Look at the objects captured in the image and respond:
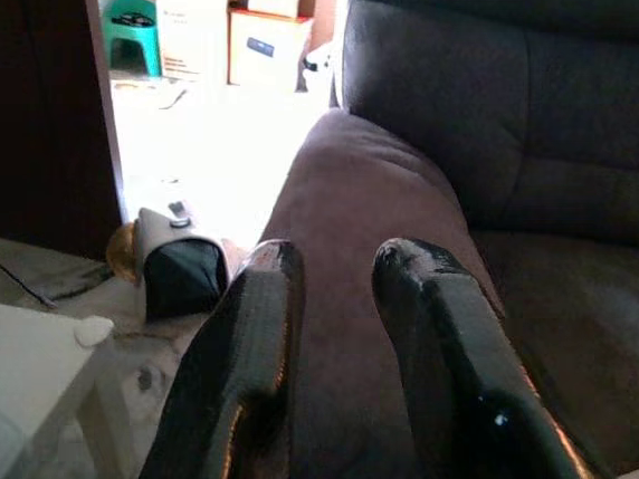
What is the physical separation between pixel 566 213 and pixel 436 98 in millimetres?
314

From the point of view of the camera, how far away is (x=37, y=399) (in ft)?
1.782

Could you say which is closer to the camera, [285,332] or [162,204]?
[285,332]

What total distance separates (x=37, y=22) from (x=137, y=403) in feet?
2.737

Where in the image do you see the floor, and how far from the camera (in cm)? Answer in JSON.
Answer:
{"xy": [165, 346], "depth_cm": 108.1}

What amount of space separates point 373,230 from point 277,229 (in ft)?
0.338

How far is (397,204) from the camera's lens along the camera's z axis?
53.1cm

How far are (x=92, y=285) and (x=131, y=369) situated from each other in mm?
320

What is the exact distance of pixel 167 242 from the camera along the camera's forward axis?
39.73 inches

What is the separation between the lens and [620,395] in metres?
0.509

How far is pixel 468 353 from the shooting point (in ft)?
0.196

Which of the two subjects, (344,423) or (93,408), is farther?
(93,408)

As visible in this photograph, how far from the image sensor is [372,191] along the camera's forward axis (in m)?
0.547

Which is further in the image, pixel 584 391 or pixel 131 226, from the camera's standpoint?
pixel 131 226

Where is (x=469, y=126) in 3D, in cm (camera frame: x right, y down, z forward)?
(24.7, -18.5, 74.2)

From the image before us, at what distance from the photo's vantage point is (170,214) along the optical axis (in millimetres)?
1071

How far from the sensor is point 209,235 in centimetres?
102.8

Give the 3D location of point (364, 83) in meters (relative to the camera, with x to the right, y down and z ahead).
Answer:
(0.077, -0.265, 0.763)
